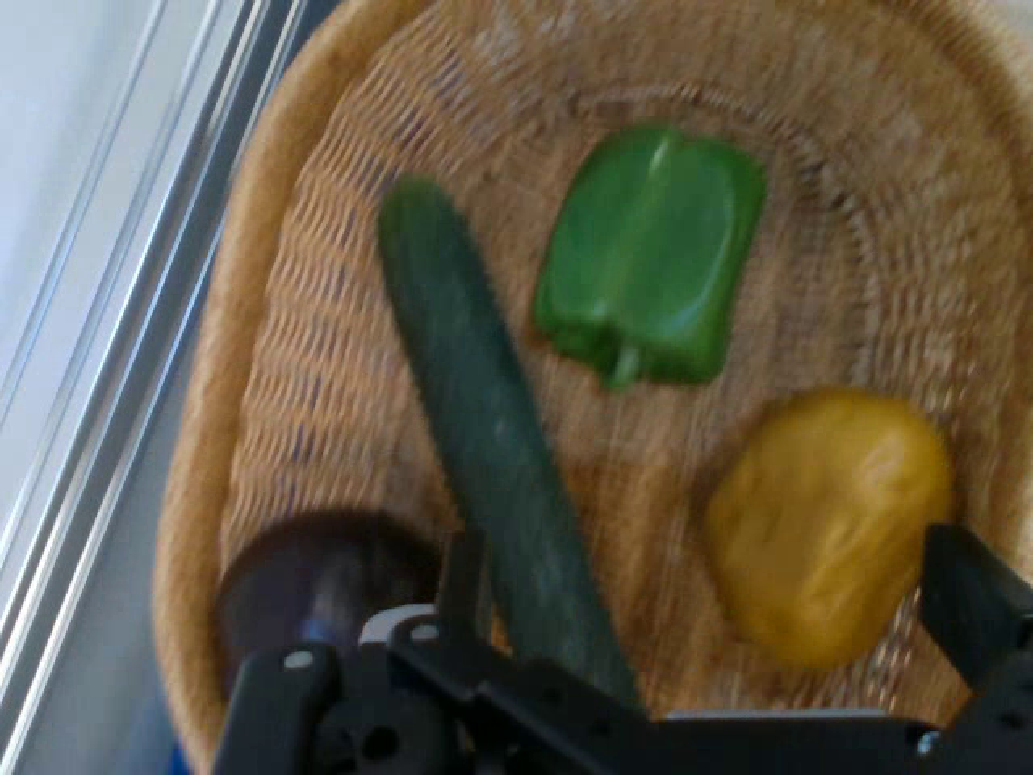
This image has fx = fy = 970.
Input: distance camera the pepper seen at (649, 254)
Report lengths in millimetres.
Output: Approximately 300 mm.
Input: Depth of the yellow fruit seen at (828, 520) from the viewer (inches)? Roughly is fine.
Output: Approximately 11 in.
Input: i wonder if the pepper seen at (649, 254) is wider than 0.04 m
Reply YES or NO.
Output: YES.
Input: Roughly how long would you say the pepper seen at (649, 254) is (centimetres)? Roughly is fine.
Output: Approximately 9 cm.
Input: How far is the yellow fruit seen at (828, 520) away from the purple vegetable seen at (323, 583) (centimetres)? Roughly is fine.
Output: Approximately 15 cm.
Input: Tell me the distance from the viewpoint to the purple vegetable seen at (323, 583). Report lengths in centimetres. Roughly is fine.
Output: Approximately 31 cm.
